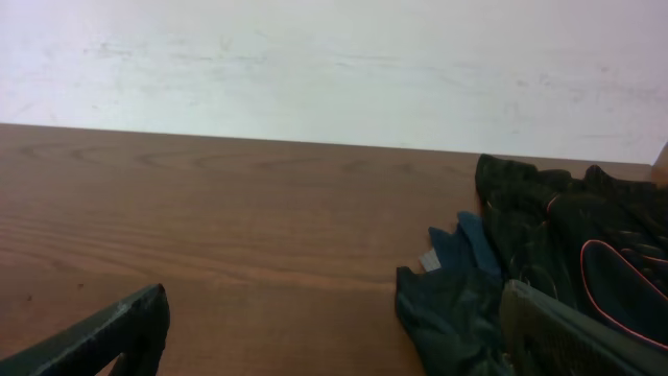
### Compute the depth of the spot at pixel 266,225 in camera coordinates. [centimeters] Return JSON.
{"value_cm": 40.6}

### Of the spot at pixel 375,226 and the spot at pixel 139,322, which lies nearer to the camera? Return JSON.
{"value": "spot at pixel 139,322"}

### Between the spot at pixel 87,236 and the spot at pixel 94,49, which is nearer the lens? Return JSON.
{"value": "spot at pixel 87,236"}

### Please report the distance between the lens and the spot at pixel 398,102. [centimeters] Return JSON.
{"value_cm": 58.0}

